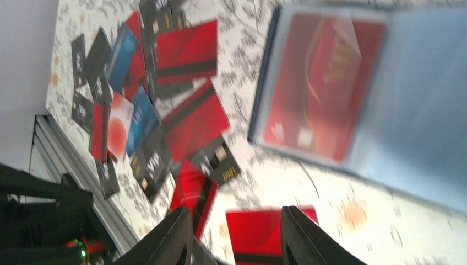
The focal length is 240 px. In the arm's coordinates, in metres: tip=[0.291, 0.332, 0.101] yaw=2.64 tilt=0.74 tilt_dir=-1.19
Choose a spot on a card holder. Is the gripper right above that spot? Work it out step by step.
Card holder: pixel (419, 110)
Going straight down, the gripper lands at: (315, 181)
Gap right in the picture ≈ 0.060 m
Gap up in the picture ≈ 0.047 m
Picture right, in the arm's axes = (cos(yaw), sin(yaw)) = (cos(2.64), sin(2.64)) = (-0.877, 0.481)
Picture up, in the arm's axes = (-sin(yaw), cos(yaw)) = (-0.481, -0.877)
Move = gap right × picture right + gap up × picture up = 0.060 × (-0.877, 0.481) + 0.047 × (-0.481, -0.877) = (-0.075, -0.012) m
Goal = tip + move = (0.291, 0.332) + (-0.075, -0.012) = (0.216, 0.320) m
Distance to move = √((-0.075)² + (-0.012)²) = 0.076 m
Lined up (within 0.02 m)? 0.076 ≥ 0.02, so no
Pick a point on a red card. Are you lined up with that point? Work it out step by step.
Red card: pixel (259, 232)
Going straight down, the gripper lands at: (315, 181)
Gap right in the picture ≈ -0.047 m
Gap up in the picture ≈ -0.049 m
Picture right, in the arm's axes = (cos(yaw), sin(yaw)) = (cos(2.64), sin(2.64)) = (-0.877, 0.481)
Picture up, in the arm's axes = (-sin(yaw), cos(yaw)) = (-0.481, -0.877)
Move = gap right × picture right + gap up × picture up = -0.047 × (-0.877, 0.481) + (-0.049) × (-0.481, -0.877) = (0.065, 0.020) m
Goal = tip + move = (0.291, 0.332) + (0.065, 0.020) = (0.356, 0.352) m
Distance to move = √(0.065² + 0.020²) = 0.068 m
Lined up (within 0.02 m)? 0.068 ≥ 0.02, so no
